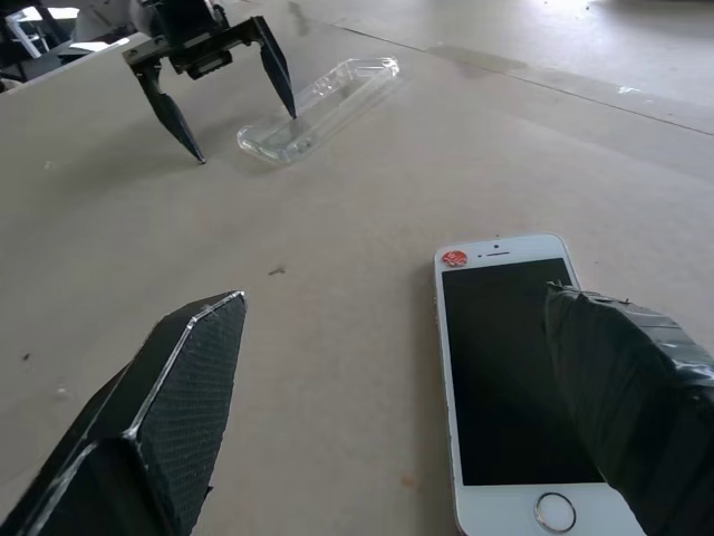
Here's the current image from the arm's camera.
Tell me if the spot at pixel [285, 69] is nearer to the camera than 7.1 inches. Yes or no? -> No.
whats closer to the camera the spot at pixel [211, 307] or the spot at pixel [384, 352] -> The spot at pixel [211, 307].
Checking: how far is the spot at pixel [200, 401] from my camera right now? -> 2.9 inches.
